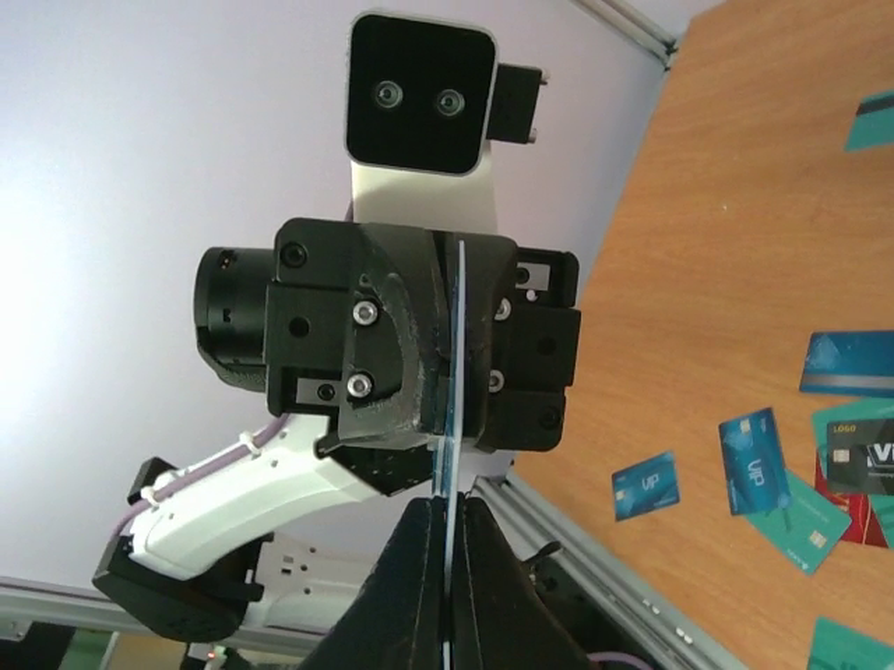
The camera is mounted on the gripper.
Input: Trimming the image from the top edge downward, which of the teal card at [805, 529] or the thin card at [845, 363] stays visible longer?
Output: The teal card.
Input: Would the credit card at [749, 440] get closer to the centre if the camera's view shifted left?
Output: No.
